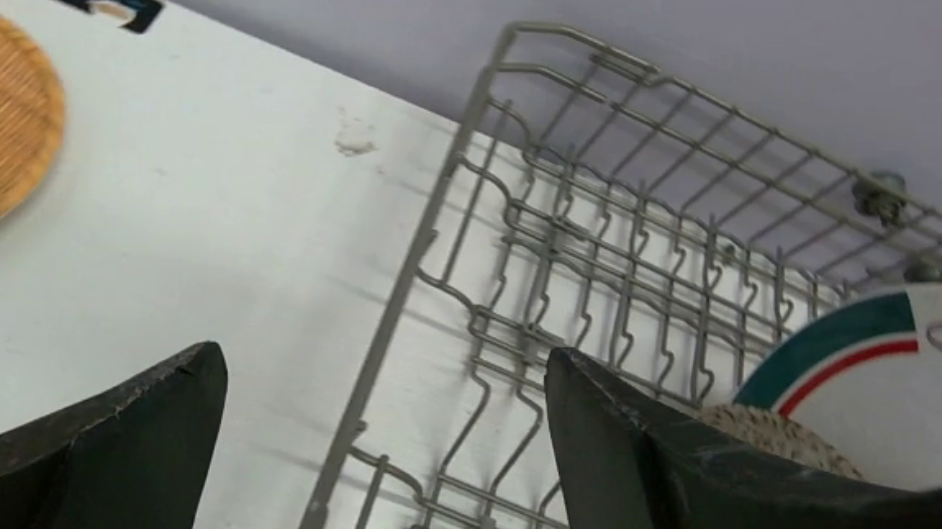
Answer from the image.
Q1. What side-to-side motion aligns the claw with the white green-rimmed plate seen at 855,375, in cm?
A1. 22.8 cm right or so.

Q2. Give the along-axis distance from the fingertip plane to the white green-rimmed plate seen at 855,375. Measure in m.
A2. Roughly 0.086 m ahead of the tips.

